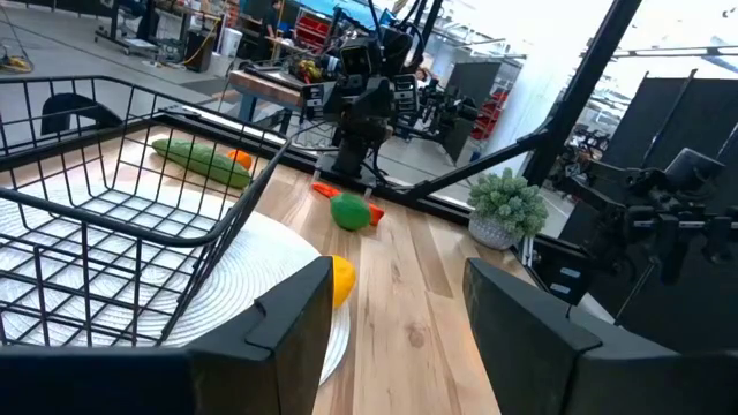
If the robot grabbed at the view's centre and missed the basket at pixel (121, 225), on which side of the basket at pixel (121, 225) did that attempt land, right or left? right
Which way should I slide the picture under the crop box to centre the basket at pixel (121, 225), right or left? right
